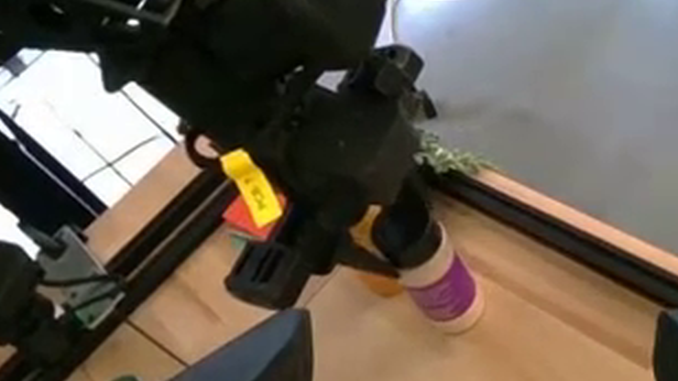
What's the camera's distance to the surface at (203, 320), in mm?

735mm

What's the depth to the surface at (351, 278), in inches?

24.2in

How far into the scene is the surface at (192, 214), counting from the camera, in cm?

85.6cm

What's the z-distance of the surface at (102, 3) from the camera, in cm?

33.5cm

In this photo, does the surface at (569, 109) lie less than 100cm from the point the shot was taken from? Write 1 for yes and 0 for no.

0

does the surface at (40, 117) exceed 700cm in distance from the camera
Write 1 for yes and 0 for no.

0

